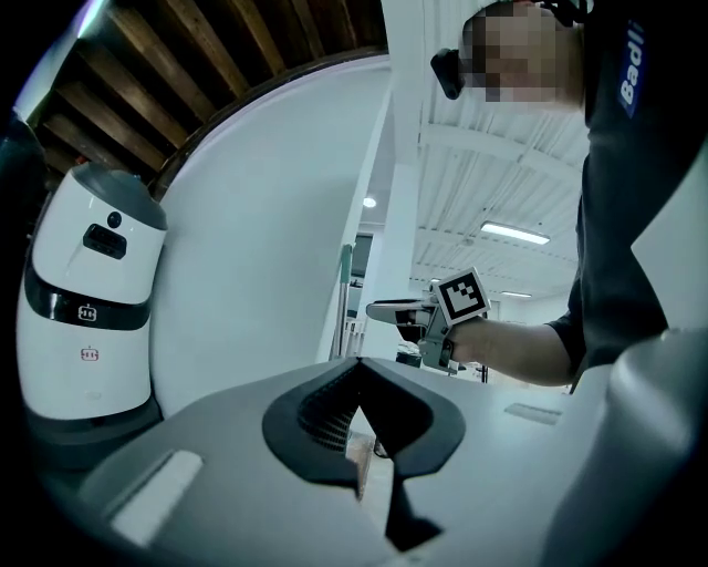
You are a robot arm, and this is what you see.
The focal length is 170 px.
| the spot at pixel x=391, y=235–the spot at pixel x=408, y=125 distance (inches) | 37.3 |
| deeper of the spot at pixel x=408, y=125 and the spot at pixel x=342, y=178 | spot at pixel x=408, y=125 |
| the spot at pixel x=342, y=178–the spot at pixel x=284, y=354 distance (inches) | 18.7 |
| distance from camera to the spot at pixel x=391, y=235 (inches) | 50.8 |
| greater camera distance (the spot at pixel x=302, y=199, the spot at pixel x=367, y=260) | spot at pixel x=367, y=260 |
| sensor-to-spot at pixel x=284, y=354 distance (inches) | 13.3 |
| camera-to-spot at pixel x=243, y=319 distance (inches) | 14.8 |
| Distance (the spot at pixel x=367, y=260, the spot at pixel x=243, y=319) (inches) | 268.3 |
